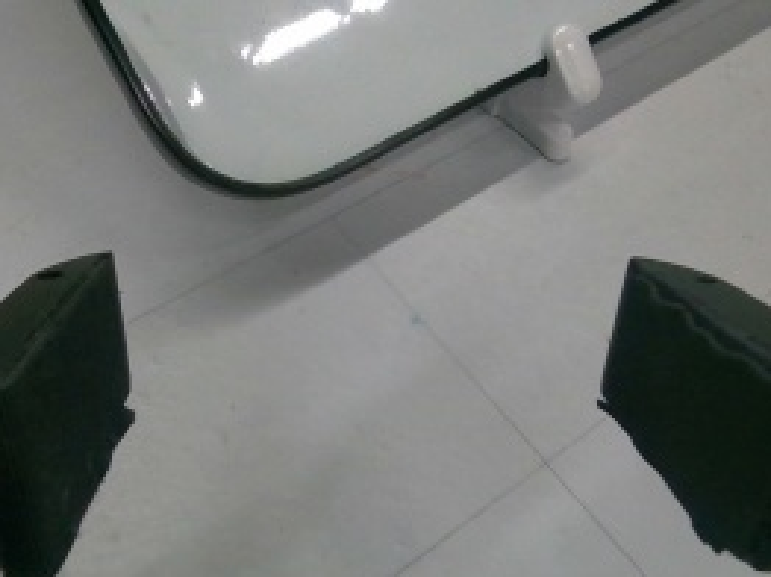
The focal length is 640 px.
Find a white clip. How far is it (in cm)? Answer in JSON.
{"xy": [534, 110], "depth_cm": 19.6}
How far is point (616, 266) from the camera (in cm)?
18.4
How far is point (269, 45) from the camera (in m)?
0.151
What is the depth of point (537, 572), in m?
0.142
